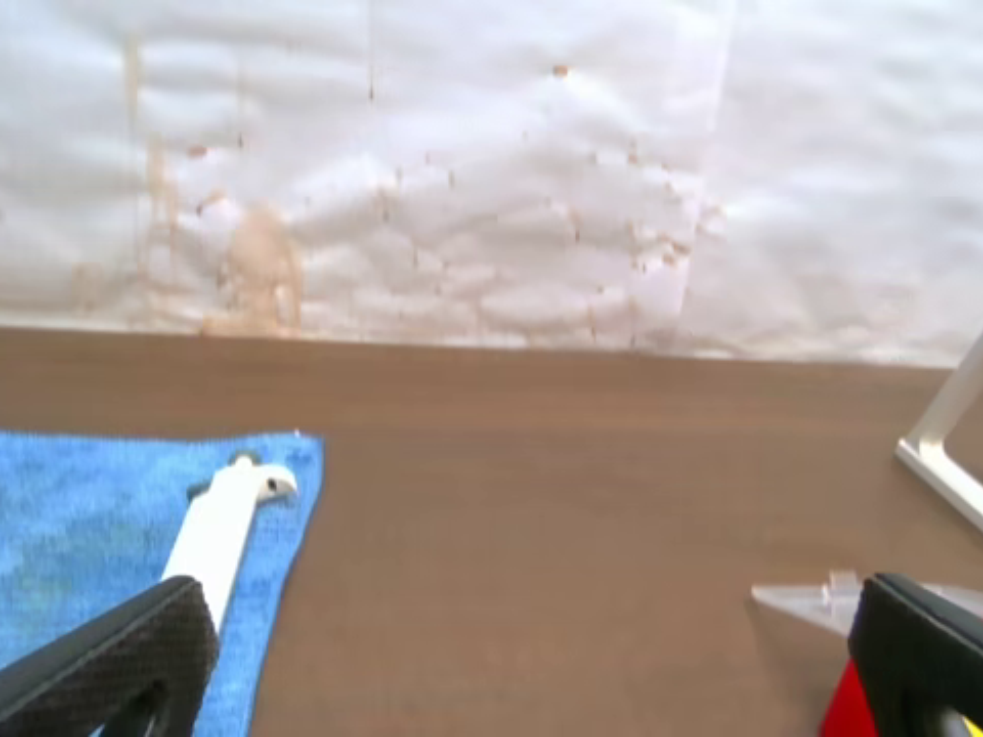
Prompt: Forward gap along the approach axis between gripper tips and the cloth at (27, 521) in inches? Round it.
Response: About 8 in

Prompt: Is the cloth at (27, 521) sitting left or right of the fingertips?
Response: Left

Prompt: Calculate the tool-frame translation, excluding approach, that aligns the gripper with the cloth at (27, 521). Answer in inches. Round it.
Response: Left by 11 in, down by 6 in

